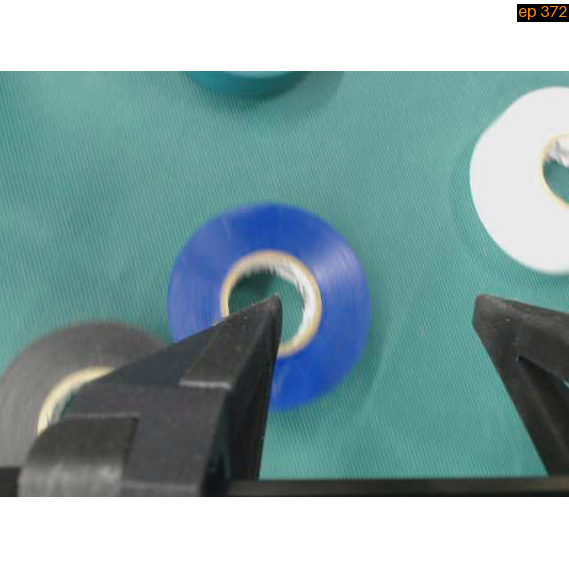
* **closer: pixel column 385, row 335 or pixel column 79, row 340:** Pixel column 79, row 340
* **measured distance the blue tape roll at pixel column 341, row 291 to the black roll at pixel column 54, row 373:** 105 mm
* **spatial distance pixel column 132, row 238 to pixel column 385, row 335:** 108 mm
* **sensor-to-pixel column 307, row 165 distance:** 243 mm
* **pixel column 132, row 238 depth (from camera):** 226 mm
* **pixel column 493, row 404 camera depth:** 236 mm
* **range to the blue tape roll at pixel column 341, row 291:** 215 mm
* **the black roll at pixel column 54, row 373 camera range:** 194 mm
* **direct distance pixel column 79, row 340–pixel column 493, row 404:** 163 mm
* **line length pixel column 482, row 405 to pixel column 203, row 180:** 146 mm
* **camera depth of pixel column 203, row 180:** 235 mm
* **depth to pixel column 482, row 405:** 236 mm
